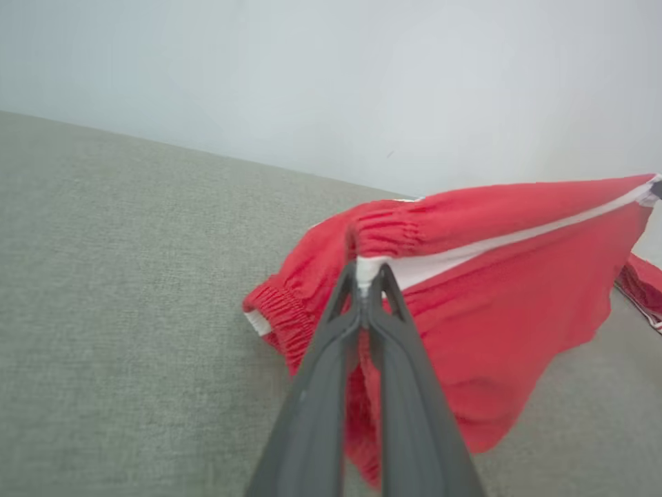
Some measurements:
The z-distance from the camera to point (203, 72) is forty-five centimetres.
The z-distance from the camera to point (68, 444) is thirteen centimetres.
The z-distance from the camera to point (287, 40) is forty-five centimetres.
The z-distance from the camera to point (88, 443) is thirteen centimetres.
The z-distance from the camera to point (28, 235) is twenty centimetres.
